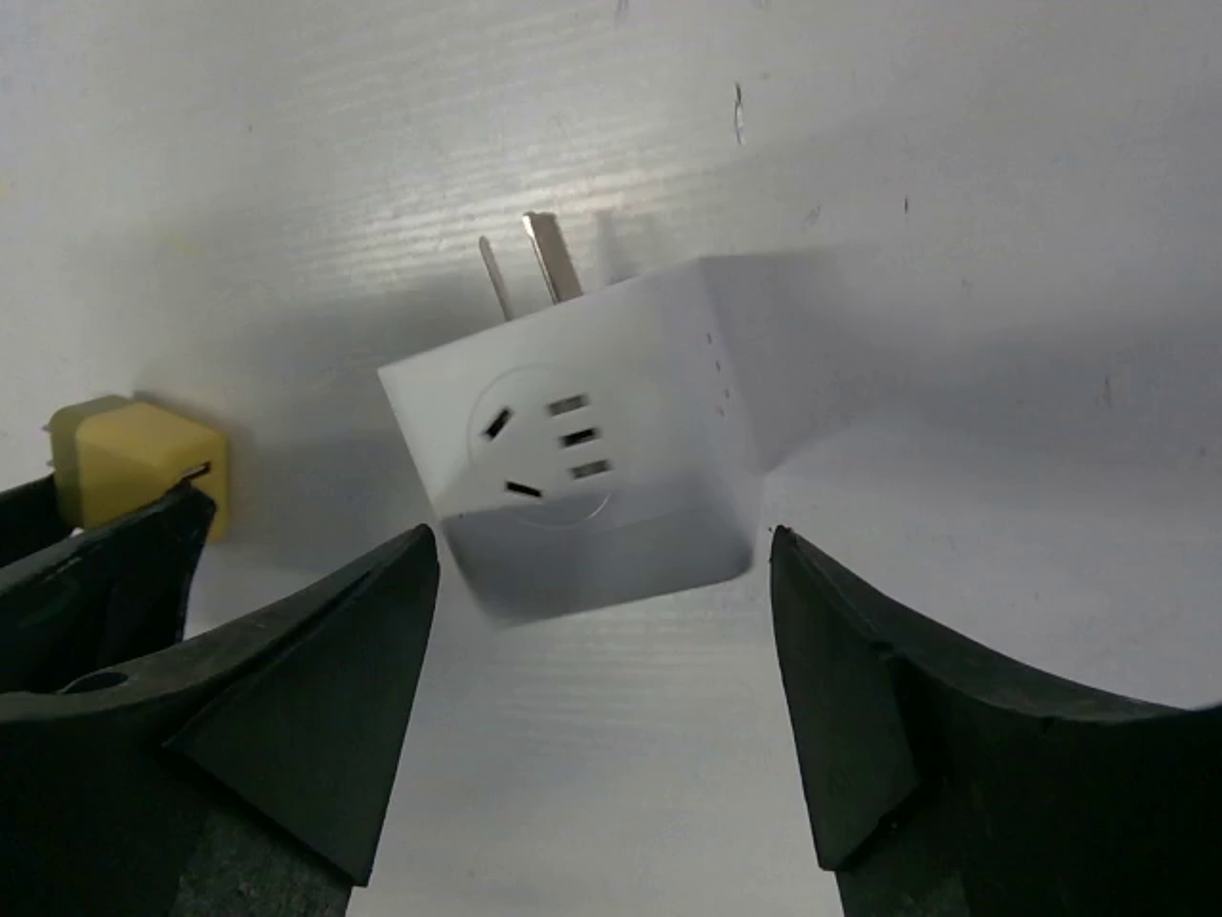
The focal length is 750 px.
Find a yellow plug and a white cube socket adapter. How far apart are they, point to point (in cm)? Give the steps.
Yellow plug: at (121, 449), depth ≈ 22.3 cm
White cube socket adapter: at (583, 449), depth ≈ 13.6 cm
Difference in the image plane ≈ 14.4 cm
Depth difference = 22.3 - 13.6 = 8.7 cm
Distance = sqrt(difference in the image plane^2 + depth difference^2) = sqrt(14.4^2 + 8.7^2) = 16.8 cm
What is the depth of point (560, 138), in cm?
17.9
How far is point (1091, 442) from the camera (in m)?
0.17
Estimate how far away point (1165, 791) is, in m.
0.04
